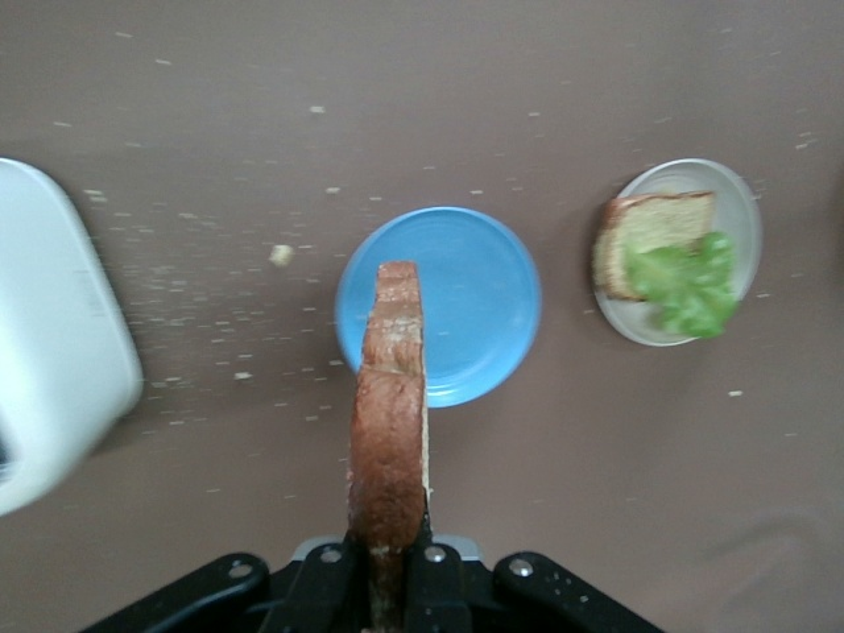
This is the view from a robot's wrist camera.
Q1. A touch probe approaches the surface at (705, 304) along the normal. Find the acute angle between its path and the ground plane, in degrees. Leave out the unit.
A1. 73

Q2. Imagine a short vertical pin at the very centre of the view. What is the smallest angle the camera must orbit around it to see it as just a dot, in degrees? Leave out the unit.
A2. 19

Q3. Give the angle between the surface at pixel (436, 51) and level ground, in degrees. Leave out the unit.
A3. 0

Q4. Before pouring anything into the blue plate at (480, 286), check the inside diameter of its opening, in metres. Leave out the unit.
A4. 0.186

